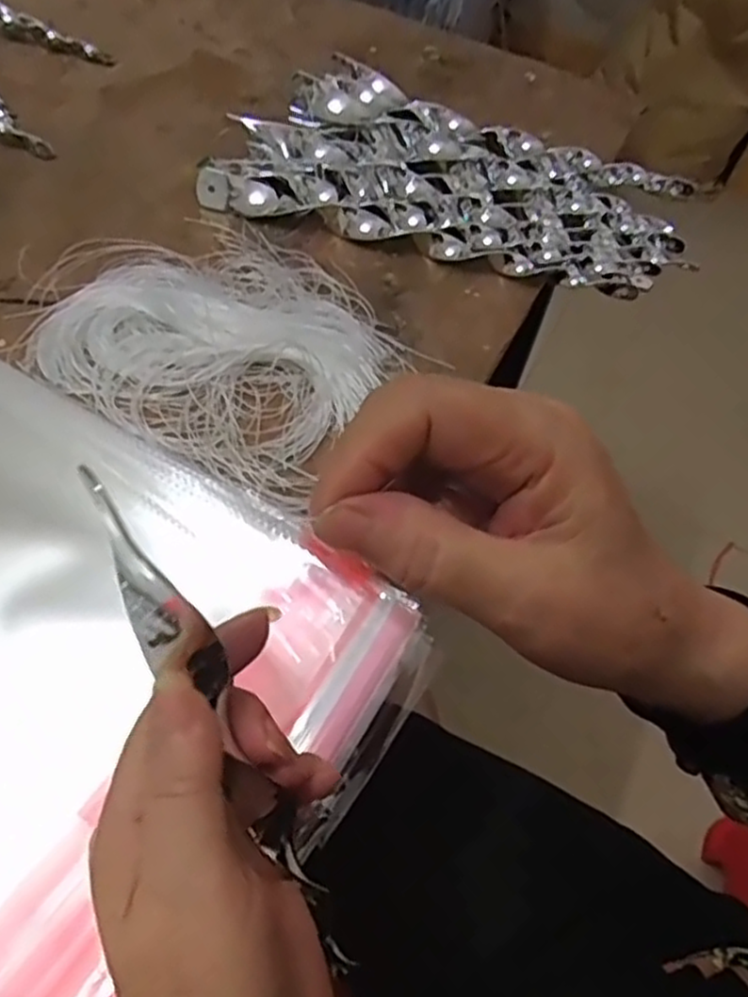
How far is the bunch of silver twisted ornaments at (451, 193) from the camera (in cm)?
52.2
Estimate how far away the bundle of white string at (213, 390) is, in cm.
42.8
